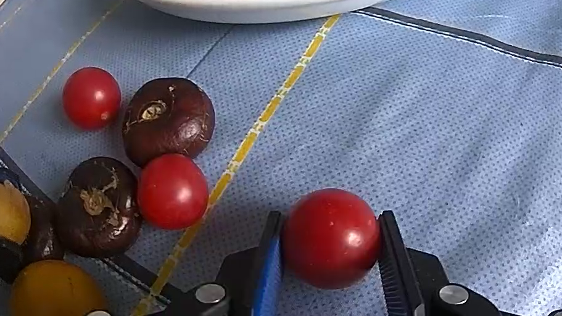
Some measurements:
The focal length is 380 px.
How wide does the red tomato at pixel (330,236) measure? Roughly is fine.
3 centimetres
